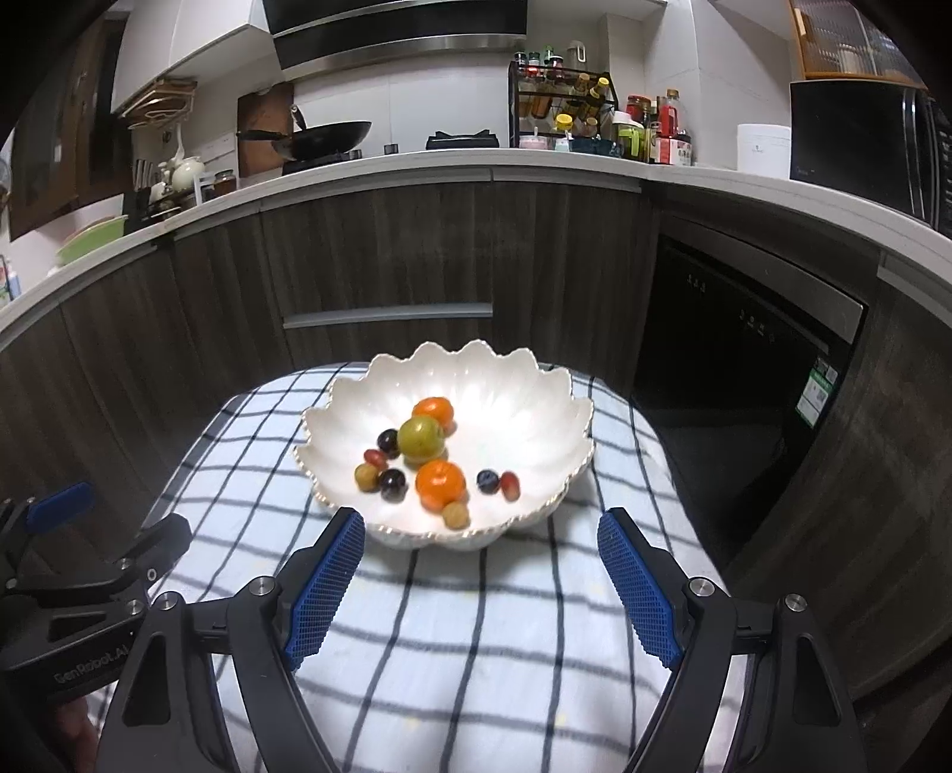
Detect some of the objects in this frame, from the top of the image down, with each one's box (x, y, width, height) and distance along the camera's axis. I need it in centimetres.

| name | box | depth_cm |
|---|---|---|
| black wok | [237, 106, 134, 55] | 77.8 |
| black built-in oven | [634, 216, 231, 351] | 47.6 |
| white scalloped bowl | [293, 340, 301, 210] | 40.4 |
| green round fruit | [397, 415, 47, 49] | 34.6 |
| dark purple grape | [377, 428, 23, 31] | 37.2 |
| dark purple grape | [477, 469, 23, 26] | 33.3 |
| dark purple grape | [378, 469, 29, 33] | 32.4 |

